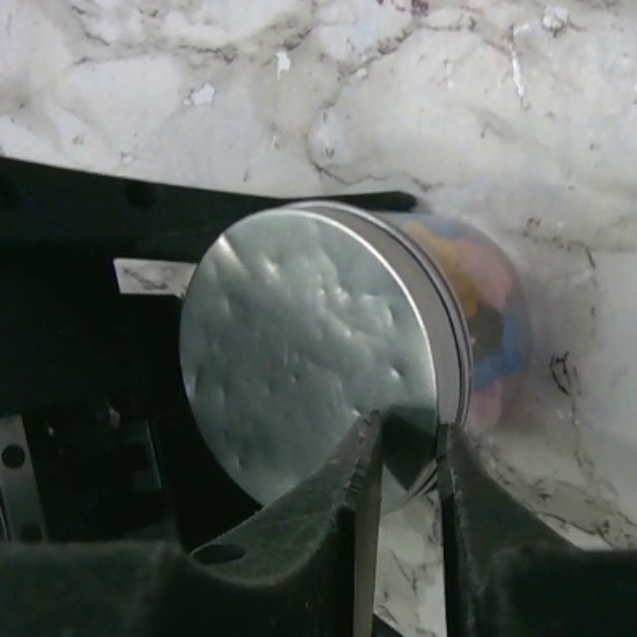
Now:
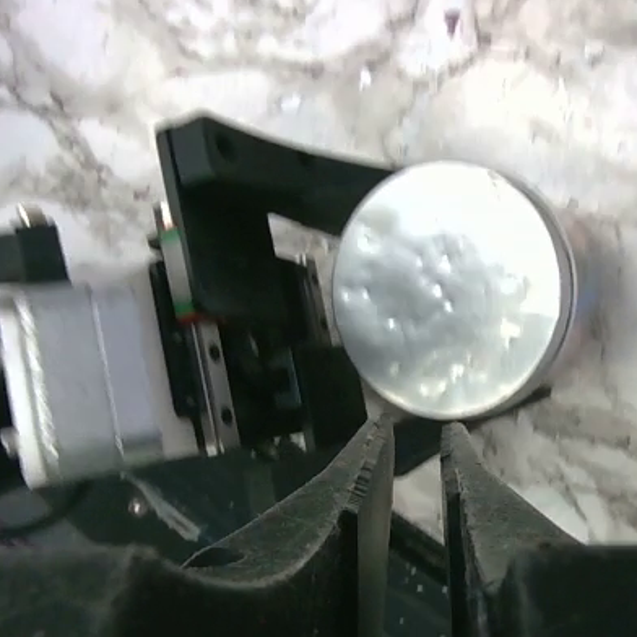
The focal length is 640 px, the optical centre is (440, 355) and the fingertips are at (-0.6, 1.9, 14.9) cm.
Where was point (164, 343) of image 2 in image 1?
out of view
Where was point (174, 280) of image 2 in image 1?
out of view
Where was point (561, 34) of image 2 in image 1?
out of view
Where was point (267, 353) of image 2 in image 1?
[124, 424]
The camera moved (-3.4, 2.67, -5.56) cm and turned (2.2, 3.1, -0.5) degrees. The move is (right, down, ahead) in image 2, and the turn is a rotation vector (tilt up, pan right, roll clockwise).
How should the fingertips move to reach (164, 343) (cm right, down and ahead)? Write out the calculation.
In image 1: out of view, so can't triangulate
Depth: about 18.8 cm
Right of the camera = (x - centre x) * depth / focal length = (164 - 440) * 18.8 / 640 = -8.1 cm
Down from the camera = (y - centre y) * depth / focal length = (343 - 355) * 18.8 / 640 = -0.4 cm
Offset = (right, down, depth) - fingertips = (-8.1, -0.4, 18.8) - (-0.6, 1.9, 14.9) = (-7.5, -2.3, 3.9) cm
Would closing now pinch that exact spot? no
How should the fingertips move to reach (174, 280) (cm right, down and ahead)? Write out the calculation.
In image 1: out of view, so can't triangulate
Depth: about 19.0 cm
Right of the camera = (x - centre x) * depth / focal length = (174 - 440) * 19.0 / 640 = -7.9 cm
Down from the camera = (y - centre y) * depth / focal length = (280 - 355) * 19.0 / 640 = -2.2 cm
Offset = (right, down, depth) - fingertips = (-7.9, -2.2, 19.0) - (-0.6, 1.9, 14.9) = (-7.3, -4.1, 4.1) cm
Would closing now pinch that exact spot? no
